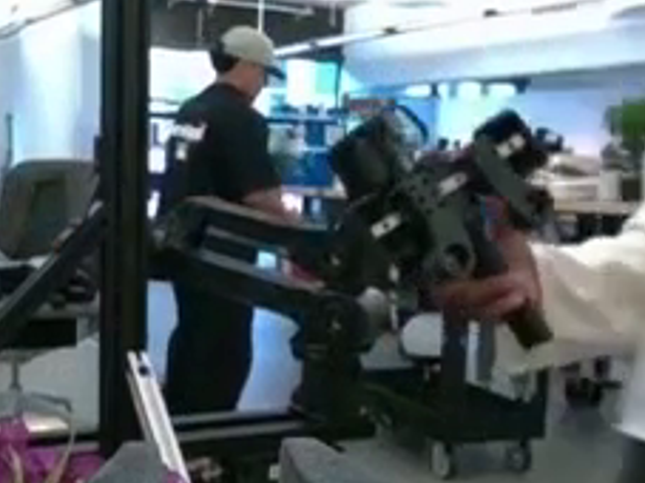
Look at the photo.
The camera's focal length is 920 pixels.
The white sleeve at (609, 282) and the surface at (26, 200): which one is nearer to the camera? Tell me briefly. The white sleeve at (609, 282), by the look of it.
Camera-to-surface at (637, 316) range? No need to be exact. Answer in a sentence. Its depth is about 725 mm.
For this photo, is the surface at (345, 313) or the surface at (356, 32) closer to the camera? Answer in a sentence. The closer one is the surface at (345, 313).
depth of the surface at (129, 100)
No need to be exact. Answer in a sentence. I'd say 786 mm.
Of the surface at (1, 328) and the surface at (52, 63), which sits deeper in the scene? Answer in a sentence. That's the surface at (52, 63).
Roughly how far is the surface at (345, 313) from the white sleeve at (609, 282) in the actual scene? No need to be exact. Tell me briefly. Best guess: 276 mm.
